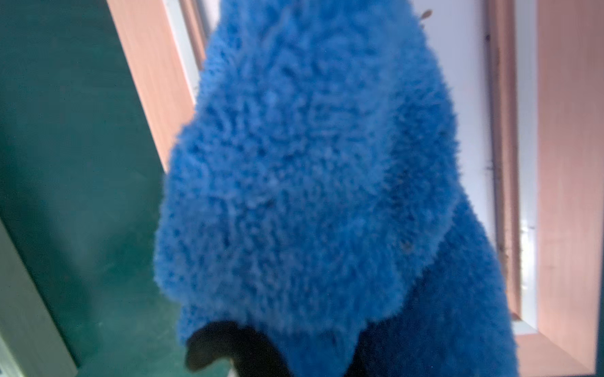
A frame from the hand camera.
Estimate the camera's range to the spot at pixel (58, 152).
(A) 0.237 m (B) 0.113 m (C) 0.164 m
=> B
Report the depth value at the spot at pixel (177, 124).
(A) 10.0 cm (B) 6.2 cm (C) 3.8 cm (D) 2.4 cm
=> A
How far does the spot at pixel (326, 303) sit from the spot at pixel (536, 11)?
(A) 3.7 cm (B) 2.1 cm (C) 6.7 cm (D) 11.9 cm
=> D
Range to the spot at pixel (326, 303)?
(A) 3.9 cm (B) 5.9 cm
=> B
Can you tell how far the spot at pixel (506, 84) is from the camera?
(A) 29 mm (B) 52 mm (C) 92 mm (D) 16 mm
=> C
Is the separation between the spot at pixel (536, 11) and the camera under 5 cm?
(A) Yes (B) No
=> B
